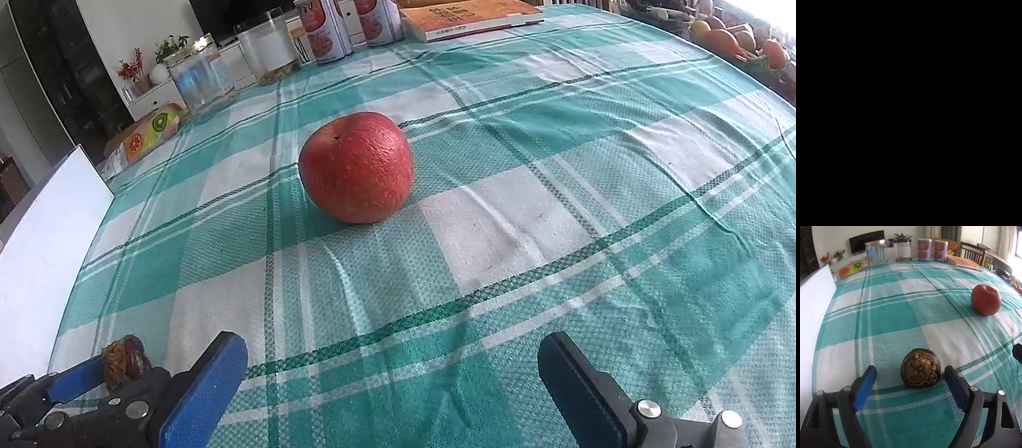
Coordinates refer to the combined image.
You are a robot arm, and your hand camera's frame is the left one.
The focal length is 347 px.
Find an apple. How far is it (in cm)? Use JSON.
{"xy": [356, 167], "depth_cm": 17.2}
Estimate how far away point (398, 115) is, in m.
0.292
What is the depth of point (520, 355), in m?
0.129
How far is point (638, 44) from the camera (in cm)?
33.1
